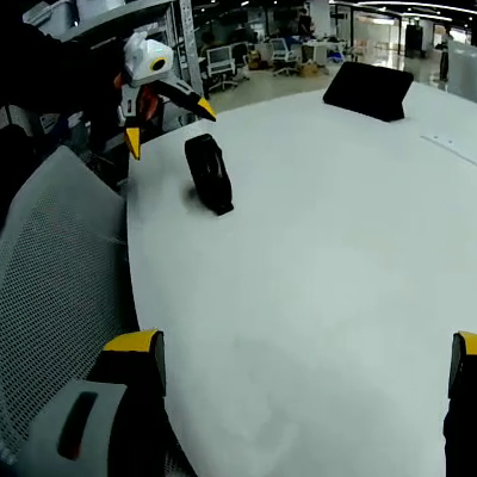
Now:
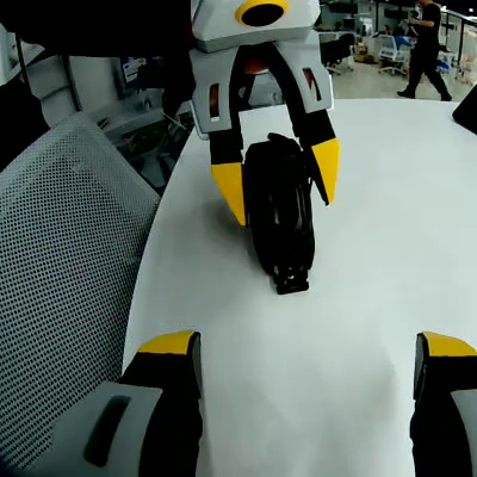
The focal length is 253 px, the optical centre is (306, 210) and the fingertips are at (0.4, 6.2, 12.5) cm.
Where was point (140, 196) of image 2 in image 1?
[109, 198]
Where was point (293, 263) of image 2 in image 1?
[222, 199]
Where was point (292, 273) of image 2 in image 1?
[223, 204]
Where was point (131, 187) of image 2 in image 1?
[102, 193]
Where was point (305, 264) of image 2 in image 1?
[228, 196]
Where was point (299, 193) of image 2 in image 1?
[217, 155]
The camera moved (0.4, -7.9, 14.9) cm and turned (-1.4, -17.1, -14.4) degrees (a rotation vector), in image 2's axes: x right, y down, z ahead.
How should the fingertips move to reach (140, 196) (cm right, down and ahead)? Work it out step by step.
Match in image 1: (109, 198)
Lens distortion: too large to triangulate
Depth ≈ 26.6 cm
Right of the camera ≈ -20.7 cm
Down from the camera ≈ -1.8 cm
Offset = (right, down, depth) - fingertips = (-20.7, -1.8, 26.6) - (0.4, 6.2, 12.5) = (-21.1, -8.0, 14.1) cm
Is that point where the fingertips would close? no
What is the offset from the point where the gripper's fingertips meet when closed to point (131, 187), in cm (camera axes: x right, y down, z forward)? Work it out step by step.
Match in image 1: (102, 193)
Lens distortion: too large to triangulate
Depth ≈ 25.7 cm
Right of the camera ≈ -21.4 cm
Down from the camera ≈ -2.8 cm
Offset = (right, down, depth) - fingertips = (-21.4, -2.8, 25.7) - (0.4, 6.2, 12.5) = (-21.8, -9.0, 13.2) cm
Is that point where the fingertips would close? no
